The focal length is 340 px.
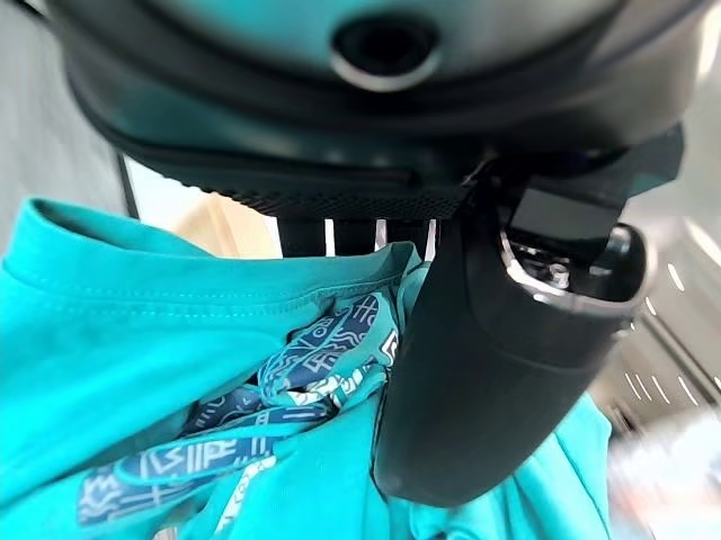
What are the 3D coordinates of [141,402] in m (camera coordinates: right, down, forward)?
(-0.059, 0.030, 0.086)

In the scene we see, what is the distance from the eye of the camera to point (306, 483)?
89 millimetres

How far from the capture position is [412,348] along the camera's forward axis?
6.8cm

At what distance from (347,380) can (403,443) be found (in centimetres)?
2.5

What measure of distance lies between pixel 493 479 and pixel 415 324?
0.04 m

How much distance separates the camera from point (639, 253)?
5.9 centimetres

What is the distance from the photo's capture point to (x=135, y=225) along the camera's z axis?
0.09 meters

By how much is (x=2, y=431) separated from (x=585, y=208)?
130 mm

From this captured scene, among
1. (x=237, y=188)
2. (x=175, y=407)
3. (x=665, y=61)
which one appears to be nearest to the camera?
(x=665, y=61)

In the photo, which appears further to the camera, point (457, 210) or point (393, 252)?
point (393, 252)

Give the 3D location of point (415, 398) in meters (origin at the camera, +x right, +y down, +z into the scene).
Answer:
(0.008, 0.024, 0.070)

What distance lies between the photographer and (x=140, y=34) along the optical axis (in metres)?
0.04

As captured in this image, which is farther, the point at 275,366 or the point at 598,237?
the point at 275,366

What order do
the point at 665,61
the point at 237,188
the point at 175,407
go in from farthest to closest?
the point at 175,407 > the point at 237,188 > the point at 665,61

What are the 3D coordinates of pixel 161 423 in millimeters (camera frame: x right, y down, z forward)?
(-56, 37, 90)

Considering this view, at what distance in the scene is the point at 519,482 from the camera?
93 mm

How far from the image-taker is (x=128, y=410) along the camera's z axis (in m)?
0.09

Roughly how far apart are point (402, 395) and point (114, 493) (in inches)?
2.83

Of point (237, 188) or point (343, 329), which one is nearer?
point (237, 188)

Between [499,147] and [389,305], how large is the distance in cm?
6.0

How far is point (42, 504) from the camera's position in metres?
0.08

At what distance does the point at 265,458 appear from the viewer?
8.9 centimetres

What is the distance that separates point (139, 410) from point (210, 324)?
0.03 metres
